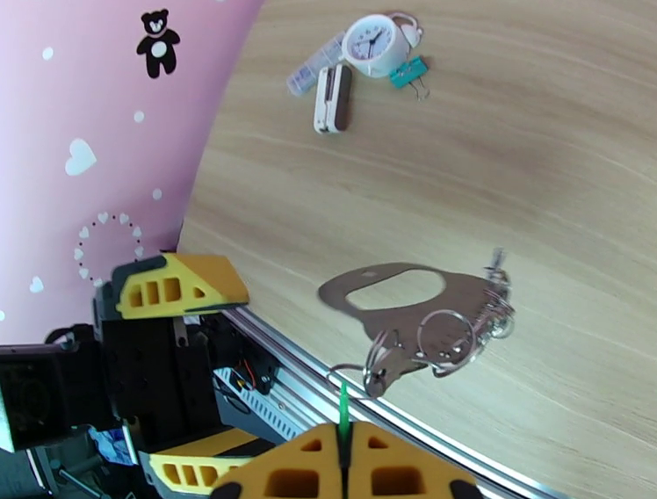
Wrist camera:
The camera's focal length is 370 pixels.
The real-world distance between the surface at [428, 188] and the surface at [604, 273] is approximately 9 inches.
The segment joining the surface at [46, 194] and the surface at [388, 68] has a length of 25 inches.
The camera is separated from the surface at [147, 343] by 7 inches.
The surface at [428, 188] has a depth from the camera of 17 inches.
